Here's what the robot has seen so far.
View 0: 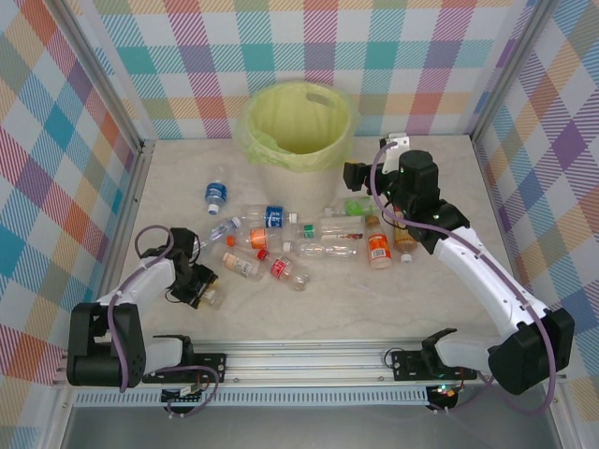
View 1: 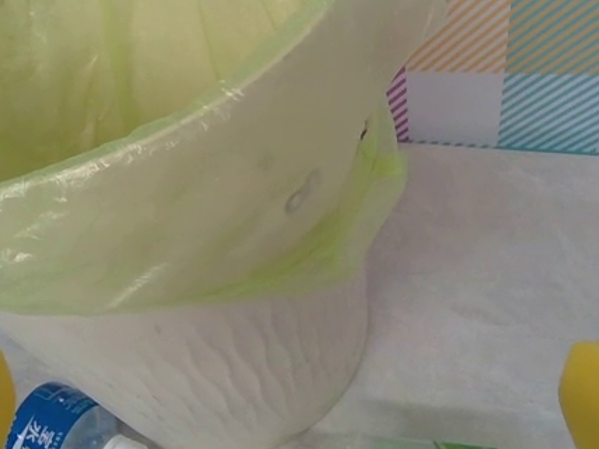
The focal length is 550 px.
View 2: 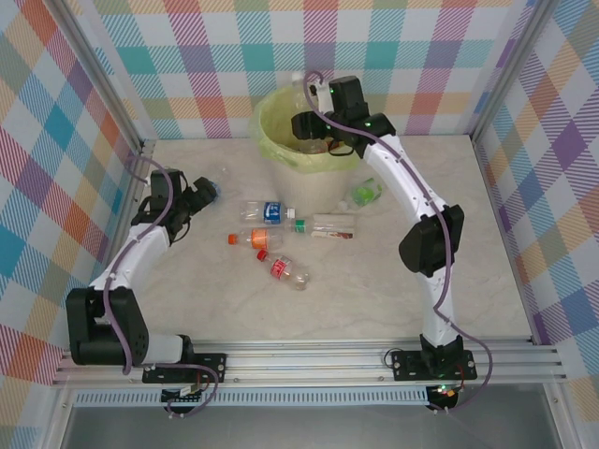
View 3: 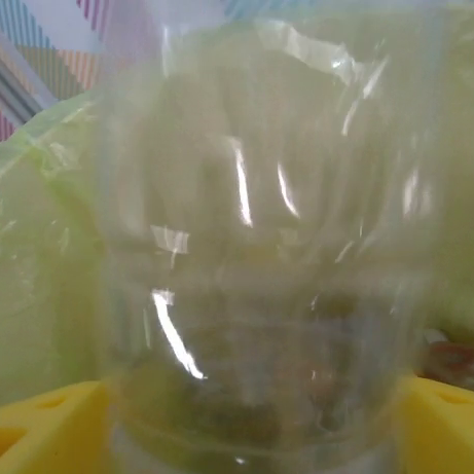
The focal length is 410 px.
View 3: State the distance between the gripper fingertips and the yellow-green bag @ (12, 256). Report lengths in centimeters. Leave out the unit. 10.8
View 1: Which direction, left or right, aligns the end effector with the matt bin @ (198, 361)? left
